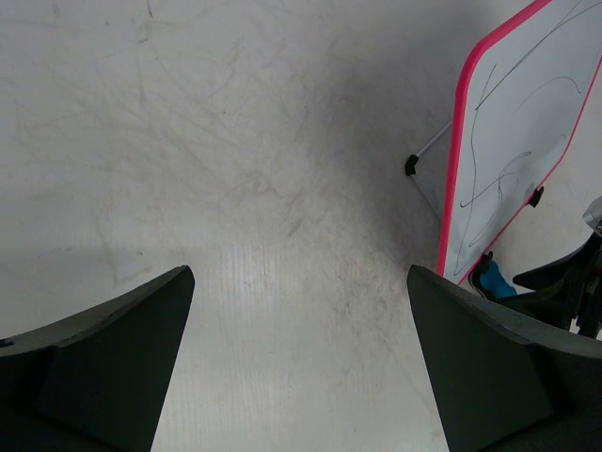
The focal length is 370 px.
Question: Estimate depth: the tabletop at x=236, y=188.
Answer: Approx. 341 millimetres.

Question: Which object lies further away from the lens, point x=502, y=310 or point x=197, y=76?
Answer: Point x=197, y=76.

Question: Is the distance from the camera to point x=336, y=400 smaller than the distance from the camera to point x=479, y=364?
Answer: No.

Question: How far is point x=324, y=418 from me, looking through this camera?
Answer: Approx. 365 millimetres.

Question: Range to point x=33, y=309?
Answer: Approx. 265 millimetres.

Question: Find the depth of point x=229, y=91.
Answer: Approx. 343 millimetres.

